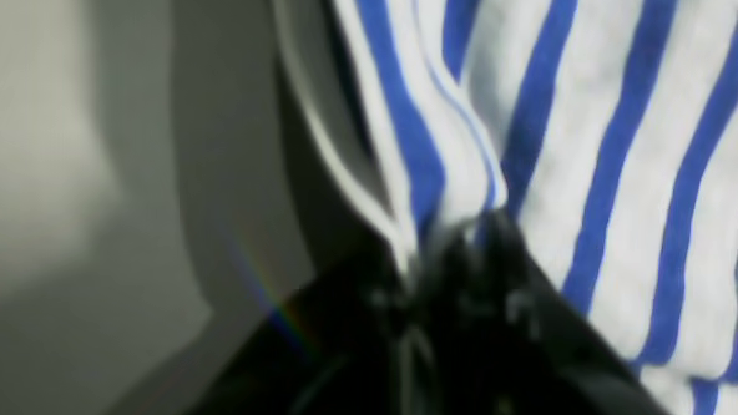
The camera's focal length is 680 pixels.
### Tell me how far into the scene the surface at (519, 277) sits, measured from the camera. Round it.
Roughly 9 centimetres from the viewpoint.

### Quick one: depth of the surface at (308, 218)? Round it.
Looks like 12 centimetres.

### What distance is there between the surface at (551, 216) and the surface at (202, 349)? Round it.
~7 centimetres

